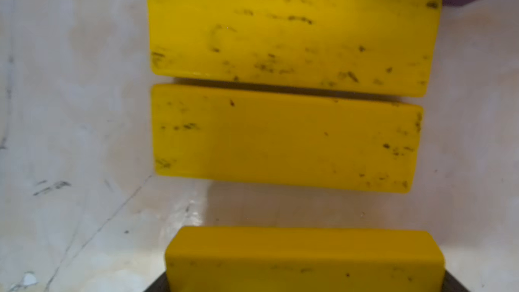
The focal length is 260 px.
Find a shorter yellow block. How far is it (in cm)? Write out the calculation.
Position in the image: (227, 135)
Edges: (152, 128), (416, 150)
Apparent size = √((416 - 152)² + (150 - 128)²) = 265 px
Physical size ≈ 9.1 cm
Distance = focal length · physical size / apparent size = 260 · 9.1 / 265 = 8.9 cm
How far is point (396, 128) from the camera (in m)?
0.089
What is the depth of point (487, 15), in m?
0.098
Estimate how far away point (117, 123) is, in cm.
10.3
